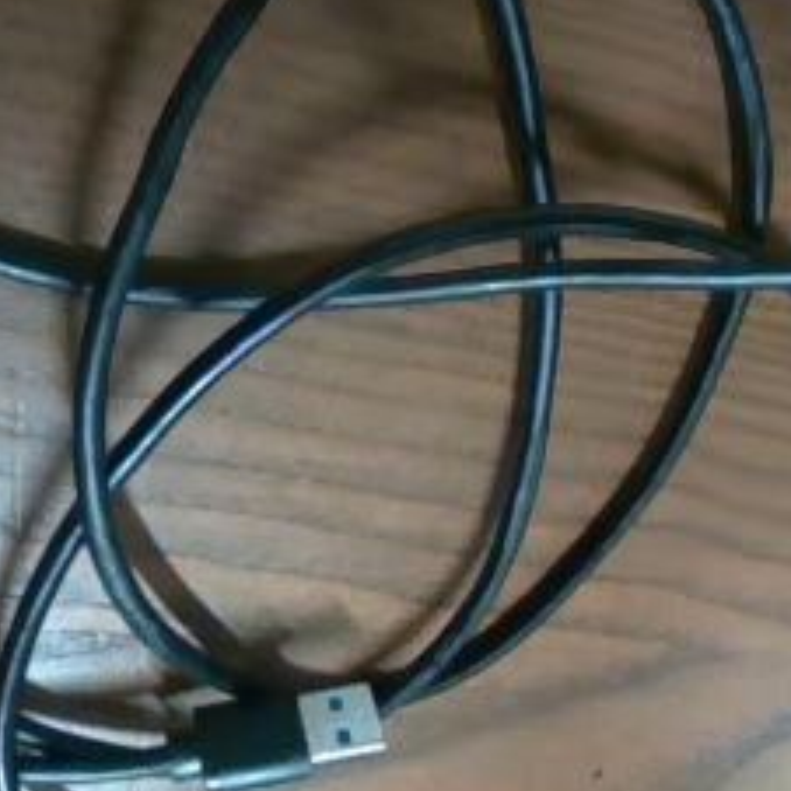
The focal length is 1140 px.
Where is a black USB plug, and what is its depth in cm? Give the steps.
Location: (264, 740)
Opposite edges: (191, 744), (377, 713)
Size in pixels = √((377 − 191)² + (744 − 713)²) = 189 px
Actual size ≈ 3.1 cm
Depth = focal length × actual size ÷ size in pixels = 1140 × 3.1 ÷ 189 = 18.7 cm
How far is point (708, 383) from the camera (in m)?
0.20
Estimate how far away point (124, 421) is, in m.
0.17
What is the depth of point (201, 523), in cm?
18.4
